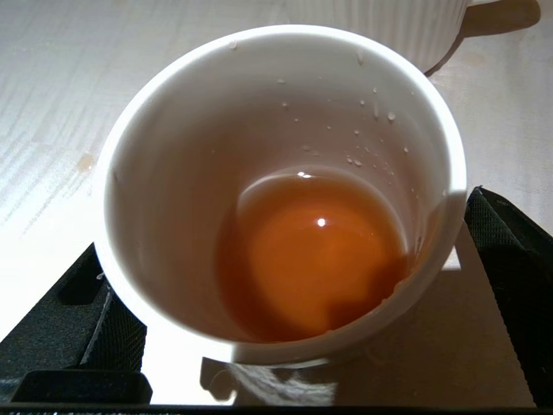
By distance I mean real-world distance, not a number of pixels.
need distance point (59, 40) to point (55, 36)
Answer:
0.6 cm
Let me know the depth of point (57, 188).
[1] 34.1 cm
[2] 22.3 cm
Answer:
[2] 22.3 cm
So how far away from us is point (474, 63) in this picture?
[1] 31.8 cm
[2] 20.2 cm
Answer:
[2] 20.2 cm
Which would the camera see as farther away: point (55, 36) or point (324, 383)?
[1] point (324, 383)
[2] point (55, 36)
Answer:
[2] point (55, 36)
